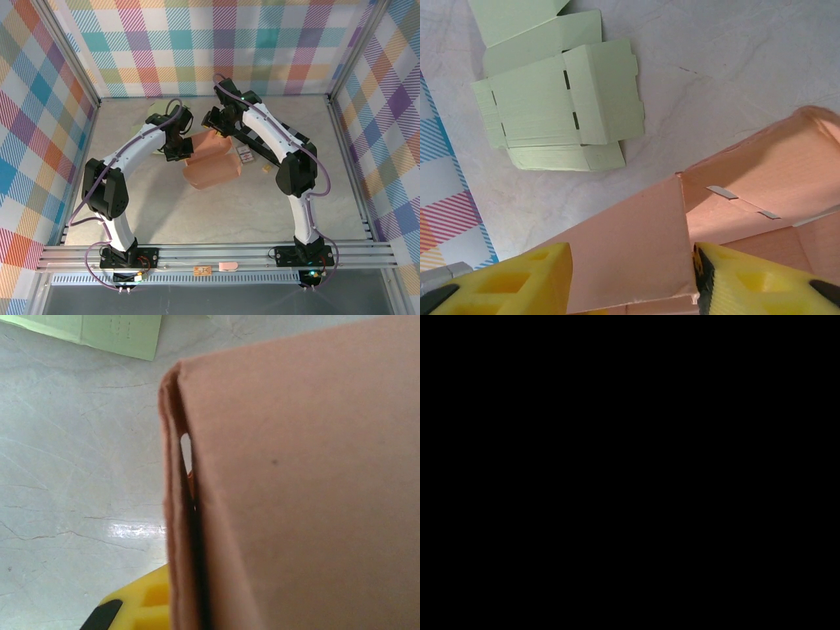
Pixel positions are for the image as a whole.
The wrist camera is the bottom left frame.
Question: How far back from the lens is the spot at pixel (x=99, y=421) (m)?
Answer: Its depth is about 0.178 metres.

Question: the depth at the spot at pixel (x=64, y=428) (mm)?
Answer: Estimated at 175 millimetres.

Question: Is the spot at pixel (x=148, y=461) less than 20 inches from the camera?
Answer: Yes

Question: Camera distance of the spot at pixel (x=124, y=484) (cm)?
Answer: Looks like 19.5 centimetres.

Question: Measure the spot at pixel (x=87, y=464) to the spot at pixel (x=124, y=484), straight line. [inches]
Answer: Roughly 1.2 inches in a straight line.

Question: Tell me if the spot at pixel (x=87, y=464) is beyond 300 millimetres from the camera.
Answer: No

